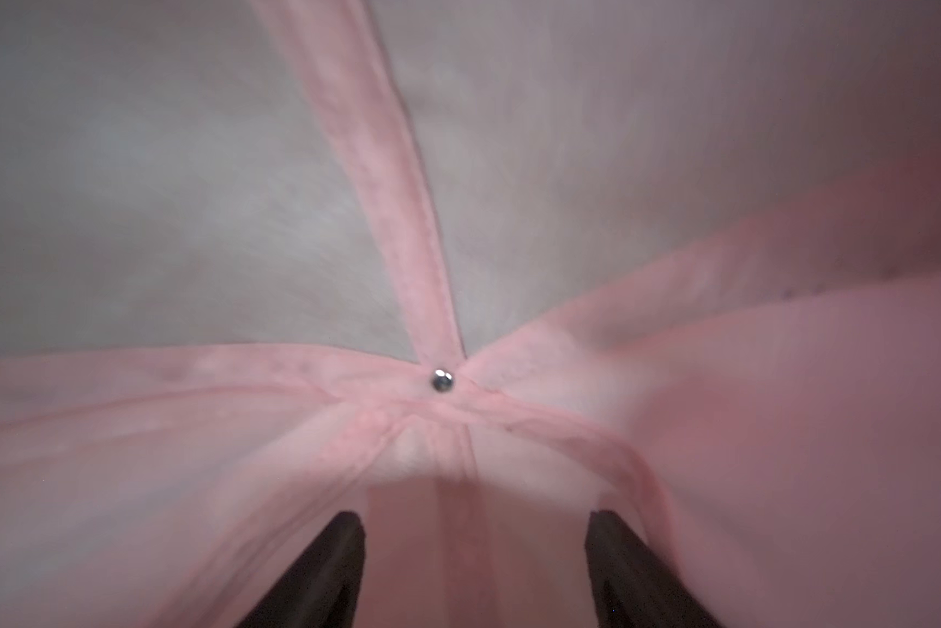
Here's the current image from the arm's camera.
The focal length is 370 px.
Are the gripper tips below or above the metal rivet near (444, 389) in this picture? below
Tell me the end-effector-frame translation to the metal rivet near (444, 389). left 0.3 in / up 0.2 in / forward 2.0 in
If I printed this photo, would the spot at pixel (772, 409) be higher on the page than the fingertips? yes
